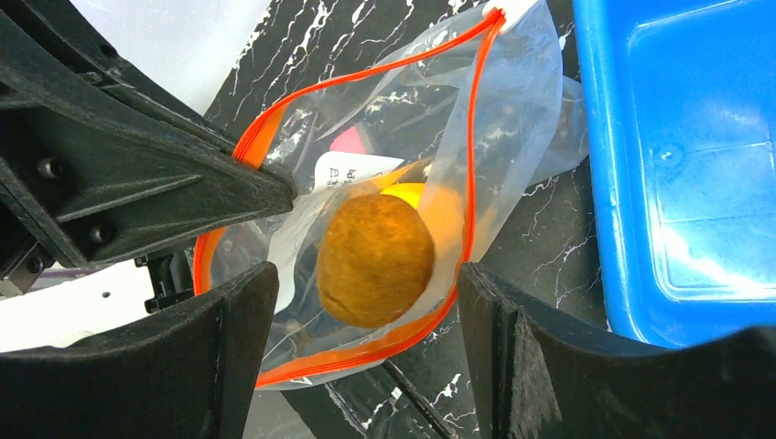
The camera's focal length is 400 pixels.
- depth from camera for the yellow oval fruit located at x=375, y=255
Answer in inches. Answer in JSON.
- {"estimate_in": 5.8}
